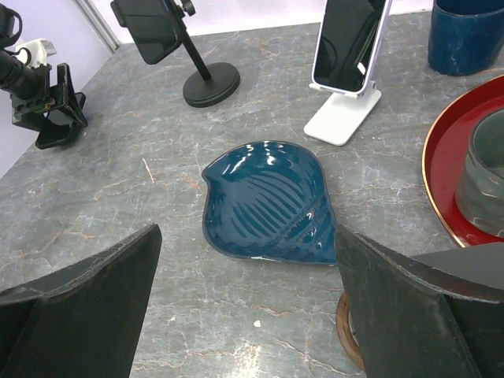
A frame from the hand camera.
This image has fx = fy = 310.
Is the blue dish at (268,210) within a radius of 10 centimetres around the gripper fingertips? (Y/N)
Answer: N
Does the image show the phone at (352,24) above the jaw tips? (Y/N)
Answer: Y.
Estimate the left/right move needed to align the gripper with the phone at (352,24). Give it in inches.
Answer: It comes to 4.7 inches to the right.
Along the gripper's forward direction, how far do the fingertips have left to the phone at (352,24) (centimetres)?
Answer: 28.6 centimetres.
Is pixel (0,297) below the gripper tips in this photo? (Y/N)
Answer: Y.
